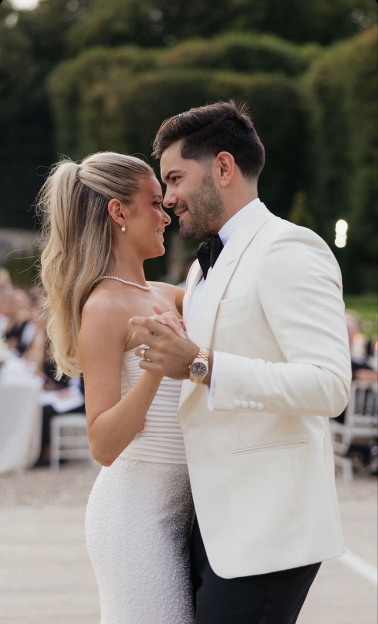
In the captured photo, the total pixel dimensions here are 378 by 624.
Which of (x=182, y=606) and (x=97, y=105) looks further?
(x=97, y=105)

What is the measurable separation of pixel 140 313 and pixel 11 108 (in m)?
39.0

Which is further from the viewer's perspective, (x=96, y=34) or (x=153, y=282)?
(x=96, y=34)

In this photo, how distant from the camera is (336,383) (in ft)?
5.71

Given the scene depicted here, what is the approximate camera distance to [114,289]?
2203 mm

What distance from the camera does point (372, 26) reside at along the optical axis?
30.0 meters

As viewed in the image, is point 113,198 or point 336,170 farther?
point 336,170

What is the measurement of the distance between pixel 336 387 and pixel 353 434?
6711 mm

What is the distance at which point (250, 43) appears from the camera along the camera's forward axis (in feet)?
101

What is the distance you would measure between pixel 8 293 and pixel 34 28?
3259 cm

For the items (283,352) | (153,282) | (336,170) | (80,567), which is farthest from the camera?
(336,170)

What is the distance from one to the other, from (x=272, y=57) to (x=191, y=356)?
1208 inches

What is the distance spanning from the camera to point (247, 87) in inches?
1051

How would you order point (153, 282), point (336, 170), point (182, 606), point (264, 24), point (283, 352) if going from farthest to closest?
point (264, 24), point (336, 170), point (153, 282), point (182, 606), point (283, 352)

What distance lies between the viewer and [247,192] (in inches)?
82.4

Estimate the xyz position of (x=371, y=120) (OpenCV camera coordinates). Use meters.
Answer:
(5.62, -5.88, 23.81)

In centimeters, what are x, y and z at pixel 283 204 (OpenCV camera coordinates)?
(349, -401, 2870)

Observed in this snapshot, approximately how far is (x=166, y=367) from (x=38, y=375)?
23.8ft

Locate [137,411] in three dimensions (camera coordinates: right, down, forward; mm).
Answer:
(-128, 247, 1918)

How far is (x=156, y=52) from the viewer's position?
32656 mm

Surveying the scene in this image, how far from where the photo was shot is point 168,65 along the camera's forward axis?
2952 centimetres

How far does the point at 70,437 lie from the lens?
8.97 metres

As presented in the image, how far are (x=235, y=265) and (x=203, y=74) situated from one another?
27.3m
